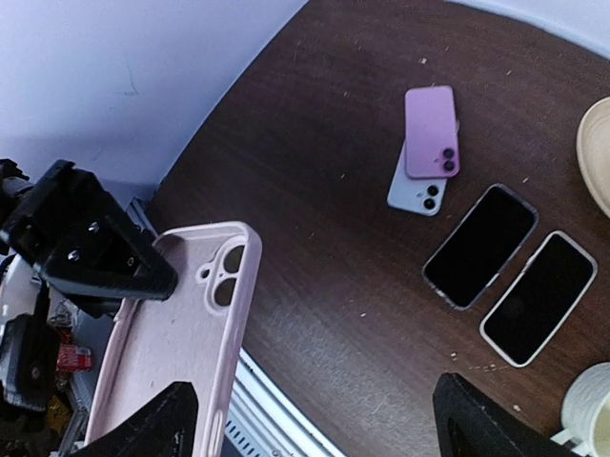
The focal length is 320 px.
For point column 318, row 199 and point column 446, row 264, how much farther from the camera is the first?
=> around 11.2 centimeters
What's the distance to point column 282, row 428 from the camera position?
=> around 38.2 centimeters
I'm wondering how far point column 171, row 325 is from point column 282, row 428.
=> around 33.0 centimeters
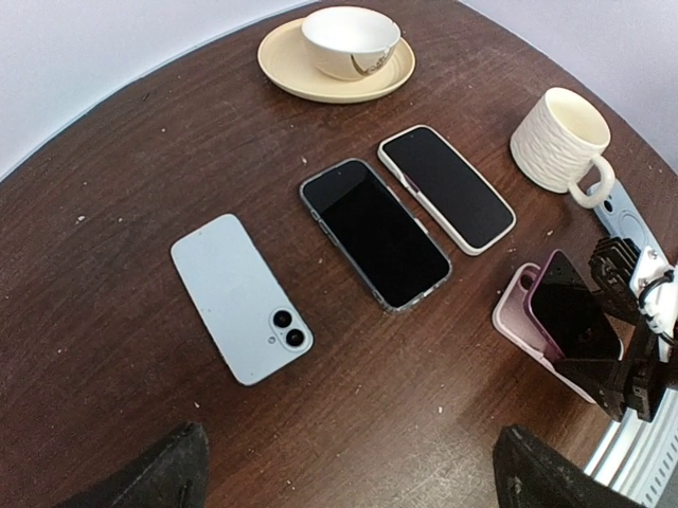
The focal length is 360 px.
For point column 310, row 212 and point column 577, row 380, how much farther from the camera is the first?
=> around 7.9 centimeters
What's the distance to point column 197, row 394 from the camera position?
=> around 25.6 centimeters
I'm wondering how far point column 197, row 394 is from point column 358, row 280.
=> around 16.5 centimeters
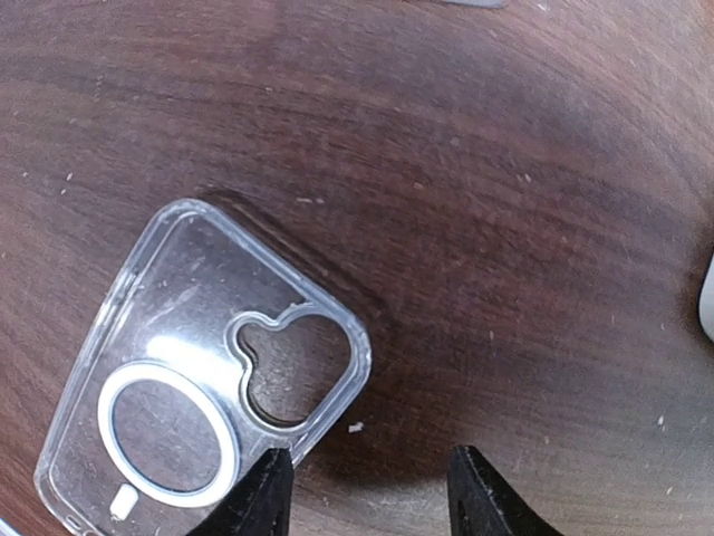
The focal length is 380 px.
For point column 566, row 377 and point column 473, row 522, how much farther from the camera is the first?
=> around 4.2 centimeters
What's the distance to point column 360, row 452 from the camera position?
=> around 10.8 centimeters
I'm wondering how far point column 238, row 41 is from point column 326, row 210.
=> around 6.7 centimeters
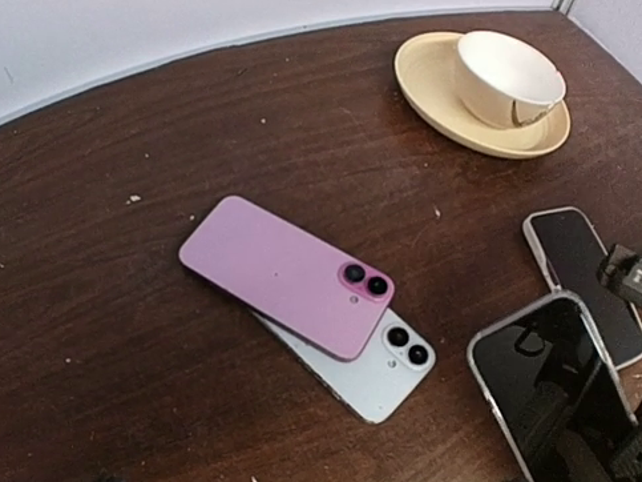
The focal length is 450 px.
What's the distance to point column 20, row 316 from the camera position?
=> around 28.1 centimeters
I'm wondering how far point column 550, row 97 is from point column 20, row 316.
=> around 49.5 centimeters
